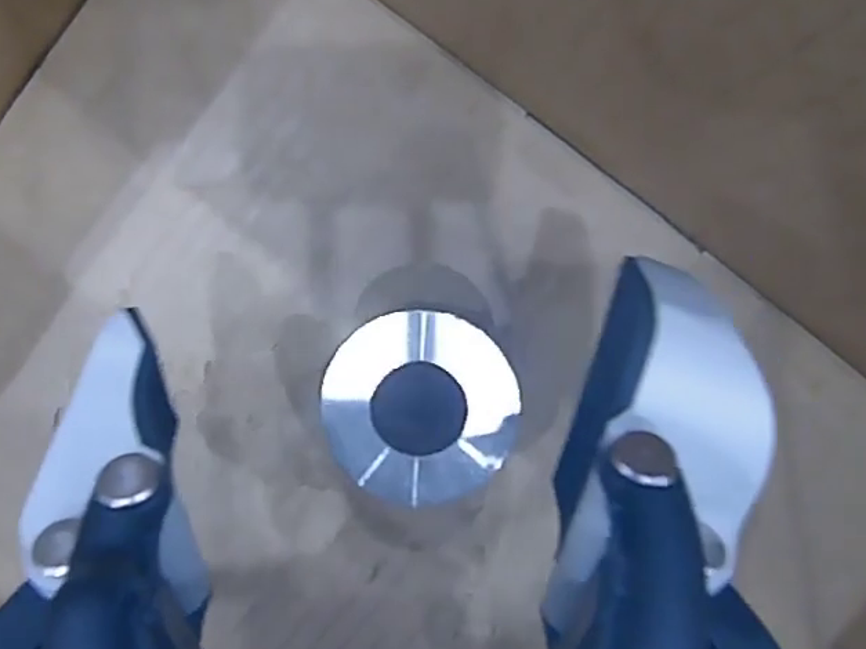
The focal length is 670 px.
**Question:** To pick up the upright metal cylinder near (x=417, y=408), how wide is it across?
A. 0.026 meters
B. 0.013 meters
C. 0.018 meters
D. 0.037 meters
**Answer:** D. 0.037 meters

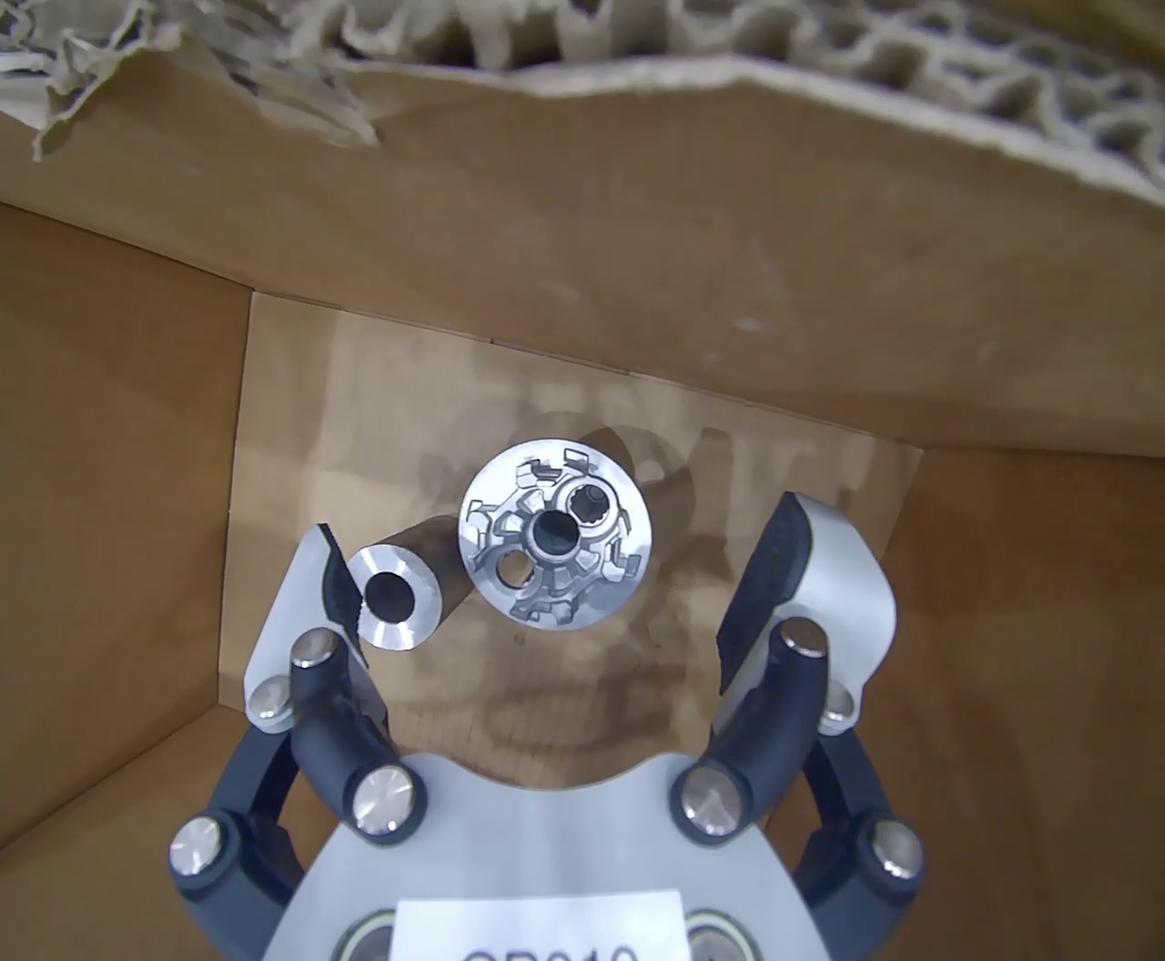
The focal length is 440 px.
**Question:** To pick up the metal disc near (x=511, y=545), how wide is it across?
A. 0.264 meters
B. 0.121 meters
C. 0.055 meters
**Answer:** C. 0.055 meters

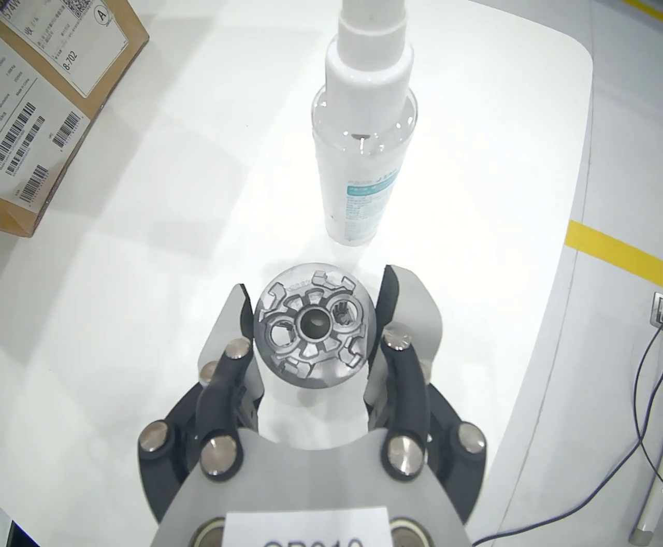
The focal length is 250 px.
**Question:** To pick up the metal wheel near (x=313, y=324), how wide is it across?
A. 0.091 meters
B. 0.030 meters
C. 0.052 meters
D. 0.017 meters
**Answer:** C. 0.052 meters

